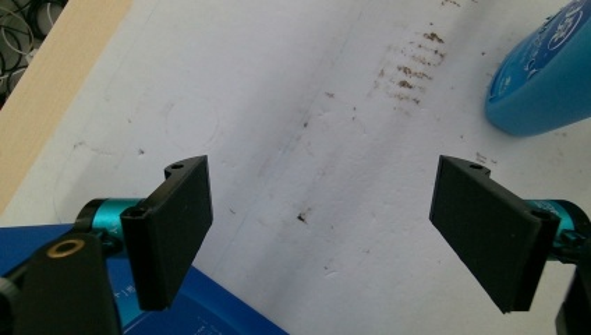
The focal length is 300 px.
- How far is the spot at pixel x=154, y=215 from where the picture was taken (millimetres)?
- Somewhere near 70mm.
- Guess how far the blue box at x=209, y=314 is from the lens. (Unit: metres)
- I'd estimate 0.204m.
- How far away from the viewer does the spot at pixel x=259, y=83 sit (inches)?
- Looks like 10.4in.
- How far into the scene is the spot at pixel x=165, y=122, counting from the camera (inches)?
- It's roughly 10.8in from the lens.
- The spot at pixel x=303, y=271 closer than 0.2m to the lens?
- no
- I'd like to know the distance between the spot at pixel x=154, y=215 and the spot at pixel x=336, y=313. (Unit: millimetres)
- approx 202mm
